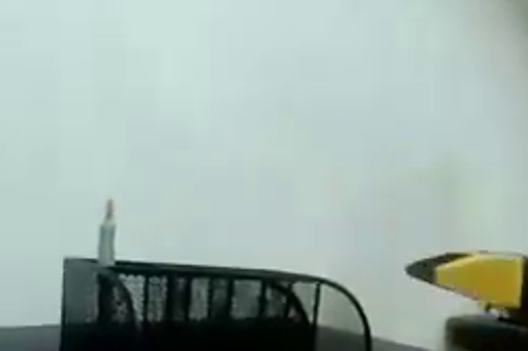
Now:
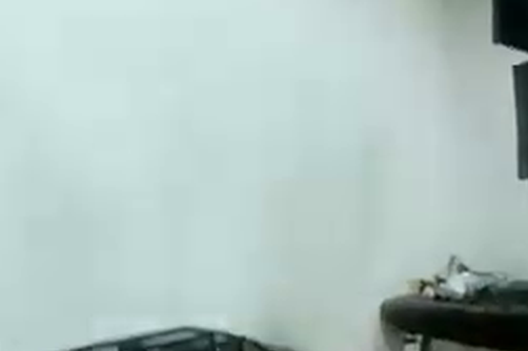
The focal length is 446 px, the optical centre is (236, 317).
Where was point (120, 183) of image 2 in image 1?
[218, 157]
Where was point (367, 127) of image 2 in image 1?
[448, 141]
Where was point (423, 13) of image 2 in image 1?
[509, 40]
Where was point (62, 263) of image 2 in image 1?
[156, 219]
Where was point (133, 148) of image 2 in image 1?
[232, 127]
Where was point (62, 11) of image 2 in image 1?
out of view
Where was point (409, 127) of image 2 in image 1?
[489, 148]
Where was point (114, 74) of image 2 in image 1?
[220, 59]
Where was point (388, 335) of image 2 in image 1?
out of view
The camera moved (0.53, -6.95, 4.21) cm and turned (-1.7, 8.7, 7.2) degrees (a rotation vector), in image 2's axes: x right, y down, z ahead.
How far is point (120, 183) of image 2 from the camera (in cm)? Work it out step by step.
Match in image 1: (218, 157)
Lens distortion: too large to triangulate
Depth by eye ≈ 63.3 cm
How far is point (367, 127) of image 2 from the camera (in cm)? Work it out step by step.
Match in image 1: (448, 141)
Lens distortion: too large to triangulate
Depth by eye ≈ 111.2 cm
